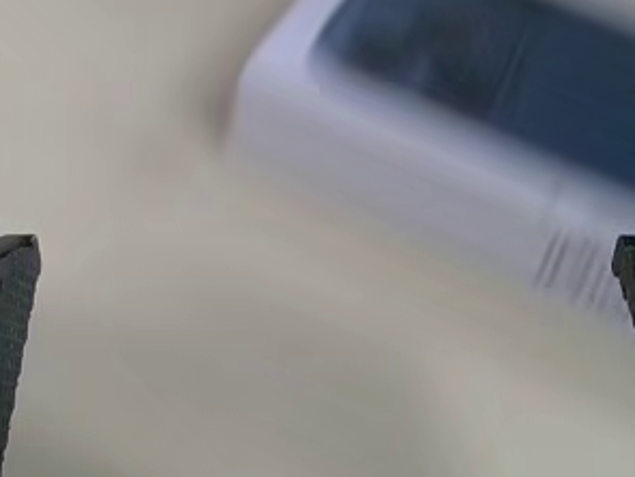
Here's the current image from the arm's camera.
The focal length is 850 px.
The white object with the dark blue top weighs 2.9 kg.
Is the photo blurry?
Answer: Yes, the photo is blurry.
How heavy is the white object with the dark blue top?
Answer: 2.9 kg
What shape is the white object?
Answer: Rectangular with rounded corners
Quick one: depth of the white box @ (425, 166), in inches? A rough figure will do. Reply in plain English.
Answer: The depth is 7 inches.
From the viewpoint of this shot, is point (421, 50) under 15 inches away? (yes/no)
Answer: yes
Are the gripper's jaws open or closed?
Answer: Open
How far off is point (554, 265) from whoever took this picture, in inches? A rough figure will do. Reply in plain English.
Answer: The camera is 7 inches from point (554, 265).
